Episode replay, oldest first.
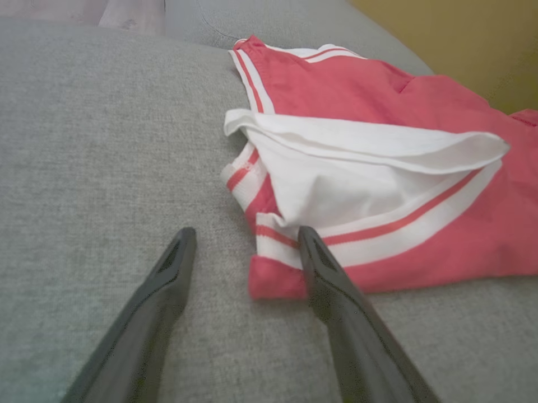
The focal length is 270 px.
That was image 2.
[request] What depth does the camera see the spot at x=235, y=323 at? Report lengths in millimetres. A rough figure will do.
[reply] 81 mm
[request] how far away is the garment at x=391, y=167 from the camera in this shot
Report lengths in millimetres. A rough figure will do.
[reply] 135 mm
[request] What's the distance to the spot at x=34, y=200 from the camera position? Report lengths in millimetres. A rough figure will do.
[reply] 84 mm
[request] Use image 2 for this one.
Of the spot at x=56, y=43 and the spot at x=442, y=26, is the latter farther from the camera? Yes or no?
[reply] yes
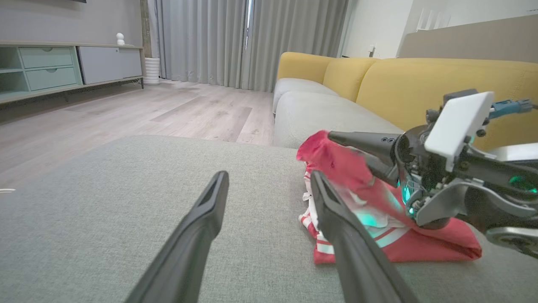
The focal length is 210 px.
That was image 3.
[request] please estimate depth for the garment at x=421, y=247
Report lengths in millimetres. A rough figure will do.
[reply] 219 mm
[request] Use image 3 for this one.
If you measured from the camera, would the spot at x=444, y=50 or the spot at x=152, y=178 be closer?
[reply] the spot at x=152, y=178
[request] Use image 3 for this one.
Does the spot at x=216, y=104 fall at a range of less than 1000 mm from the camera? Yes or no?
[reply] no
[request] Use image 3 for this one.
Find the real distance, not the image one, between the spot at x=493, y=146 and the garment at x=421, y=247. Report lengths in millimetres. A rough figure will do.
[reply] 646 mm
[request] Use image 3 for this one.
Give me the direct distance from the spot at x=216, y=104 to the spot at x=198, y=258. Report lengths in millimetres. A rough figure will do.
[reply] 2444 mm
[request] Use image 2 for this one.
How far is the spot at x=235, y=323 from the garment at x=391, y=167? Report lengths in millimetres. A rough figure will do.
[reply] 101 mm
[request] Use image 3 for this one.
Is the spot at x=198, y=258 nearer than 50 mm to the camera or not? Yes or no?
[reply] no
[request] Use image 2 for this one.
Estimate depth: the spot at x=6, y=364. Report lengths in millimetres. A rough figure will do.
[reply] 56 mm
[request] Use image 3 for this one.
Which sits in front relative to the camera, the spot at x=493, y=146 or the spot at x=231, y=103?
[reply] the spot at x=493, y=146
